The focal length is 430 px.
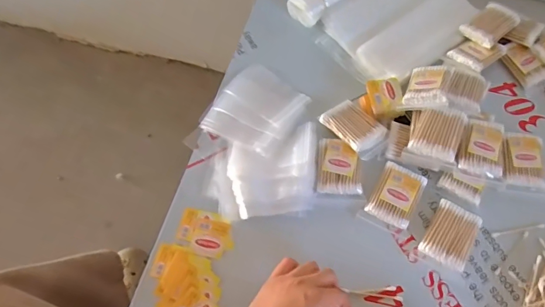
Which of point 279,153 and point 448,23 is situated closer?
point 279,153

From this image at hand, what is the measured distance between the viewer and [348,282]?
1.627 ft

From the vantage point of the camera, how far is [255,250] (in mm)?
514

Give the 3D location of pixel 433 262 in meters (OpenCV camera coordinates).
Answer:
(0.192, 0.130, 0.491)

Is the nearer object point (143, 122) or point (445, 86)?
point (445, 86)

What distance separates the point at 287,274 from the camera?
455 millimetres

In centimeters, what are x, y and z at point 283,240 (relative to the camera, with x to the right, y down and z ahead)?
(1.5, 10.3, 51.6)

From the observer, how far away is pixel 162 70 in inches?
44.31

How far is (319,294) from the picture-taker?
1.366 ft

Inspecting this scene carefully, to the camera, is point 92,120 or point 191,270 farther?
point 92,120

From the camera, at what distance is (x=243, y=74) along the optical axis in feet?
2.013

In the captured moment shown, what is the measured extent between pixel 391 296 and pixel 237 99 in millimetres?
319

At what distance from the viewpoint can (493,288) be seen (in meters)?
0.474

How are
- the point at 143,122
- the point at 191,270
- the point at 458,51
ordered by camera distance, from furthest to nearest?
the point at 143,122
the point at 458,51
the point at 191,270

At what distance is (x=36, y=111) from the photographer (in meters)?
1.118

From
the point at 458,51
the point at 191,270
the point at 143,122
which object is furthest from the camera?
the point at 143,122

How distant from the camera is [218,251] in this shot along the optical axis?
1.704 ft

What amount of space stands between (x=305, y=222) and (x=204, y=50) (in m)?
0.705

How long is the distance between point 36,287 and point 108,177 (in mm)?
514

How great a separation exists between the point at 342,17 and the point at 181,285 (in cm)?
41.7

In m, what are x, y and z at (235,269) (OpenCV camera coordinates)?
(-0.041, 0.133, 0.509)

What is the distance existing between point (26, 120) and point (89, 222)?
30.0 cm

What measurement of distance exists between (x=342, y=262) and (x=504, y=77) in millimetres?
357
